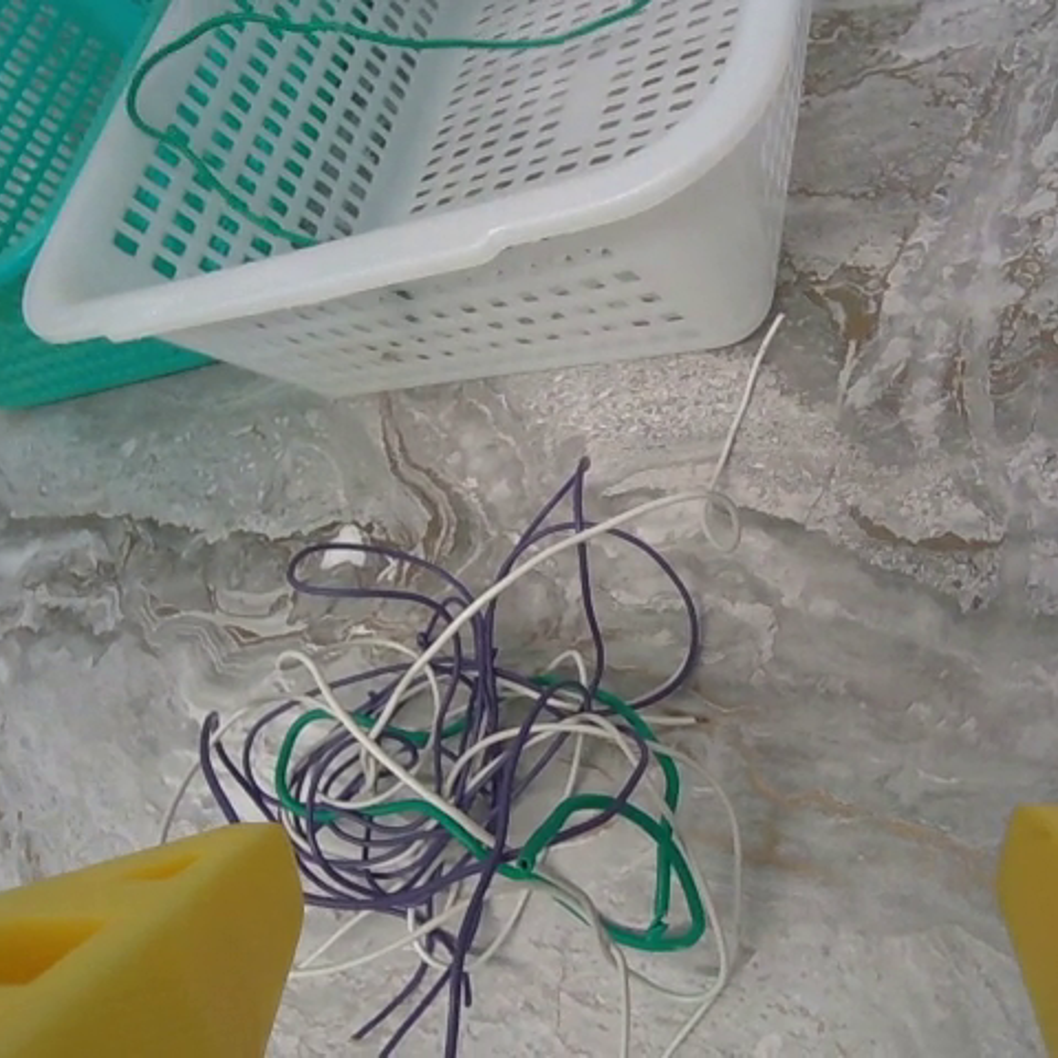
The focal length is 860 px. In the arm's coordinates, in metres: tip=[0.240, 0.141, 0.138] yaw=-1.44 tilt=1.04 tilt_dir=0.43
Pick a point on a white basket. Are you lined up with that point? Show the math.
White basket: at (549, 208)
Spot straight below the gripper: (895, 936)
Offset right in the image: about -0.026 m
Offset up in the image: about 0.132 m
Image right, in the arm's axes = (cos(yaw), sin(yaw)) = (cos(-1.44), sin(-1.44)) = (0.130, -0.991)
Image up, in the arm's axes = (-sin(yaw), cos(yaw)) = (0.991, 0.130)
Move = offset right * image right + offset up * image up = -0.026 * (0.130, -0.991) + 0.132 * (0.991, 0.130) = (0.127, 0.043) m
New position = tip + move = (0.240, 0.141) + (0.127, 0.043) = (0.367, 0.184) m
Distance to move = sqrt(0.127^2 + 0.043^2) = 0.134 m
Lined up (within 0.02 m)? 0.134 >= 0.02, so no
